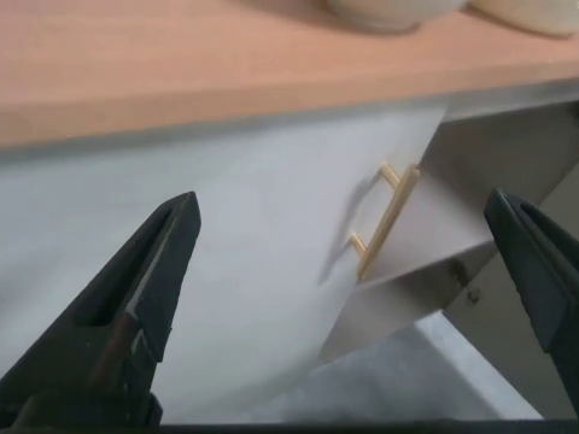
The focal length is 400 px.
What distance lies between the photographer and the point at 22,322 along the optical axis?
1.018ft

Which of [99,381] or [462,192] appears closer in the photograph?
[99,381]

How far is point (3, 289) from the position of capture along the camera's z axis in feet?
0.894

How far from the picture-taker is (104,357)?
2.83 inches

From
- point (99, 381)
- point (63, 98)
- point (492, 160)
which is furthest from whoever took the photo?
point (492, 160)

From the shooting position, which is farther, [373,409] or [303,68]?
[373,409]

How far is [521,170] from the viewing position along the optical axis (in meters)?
0.648

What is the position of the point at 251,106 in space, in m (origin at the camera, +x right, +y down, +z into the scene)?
(-0.020, -0.060, 0.215)

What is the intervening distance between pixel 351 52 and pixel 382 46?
3.0 cm

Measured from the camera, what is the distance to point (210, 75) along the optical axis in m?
0.206

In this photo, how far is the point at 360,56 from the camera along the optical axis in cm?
25.1

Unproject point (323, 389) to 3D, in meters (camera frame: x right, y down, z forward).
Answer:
(0.077, 0.385, 0.860)

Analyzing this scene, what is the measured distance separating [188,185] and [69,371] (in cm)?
20.6

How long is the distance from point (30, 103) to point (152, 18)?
102mm

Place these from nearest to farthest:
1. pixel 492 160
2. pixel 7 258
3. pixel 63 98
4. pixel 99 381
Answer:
pixel 99 381 < pixel 63 98 < pixel 7 258 < pixel 492 160

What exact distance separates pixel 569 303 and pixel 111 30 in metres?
0.243

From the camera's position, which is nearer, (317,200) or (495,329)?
(317,200)

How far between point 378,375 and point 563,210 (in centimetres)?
54.7

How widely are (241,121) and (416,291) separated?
75.8cm

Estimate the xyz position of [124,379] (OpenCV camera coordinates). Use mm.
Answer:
(-32, 31, 77)

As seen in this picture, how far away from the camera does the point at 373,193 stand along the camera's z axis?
1.275 feet

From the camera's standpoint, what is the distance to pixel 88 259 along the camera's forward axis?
0.285m

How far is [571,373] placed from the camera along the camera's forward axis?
81mm
